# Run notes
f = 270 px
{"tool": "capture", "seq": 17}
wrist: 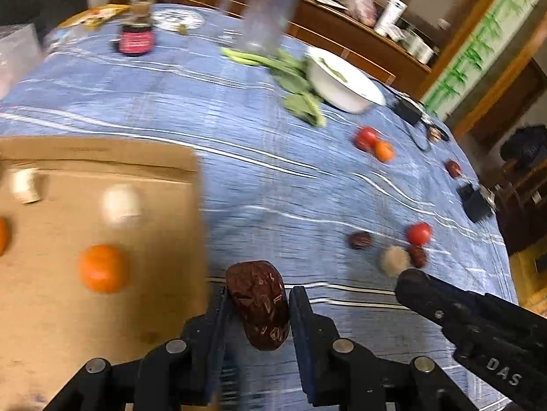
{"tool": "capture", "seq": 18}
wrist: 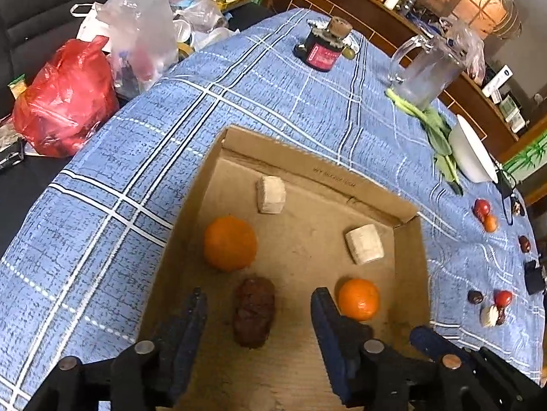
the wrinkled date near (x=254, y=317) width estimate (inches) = 1.0
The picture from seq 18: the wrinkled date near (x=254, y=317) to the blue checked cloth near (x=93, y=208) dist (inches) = 5.1
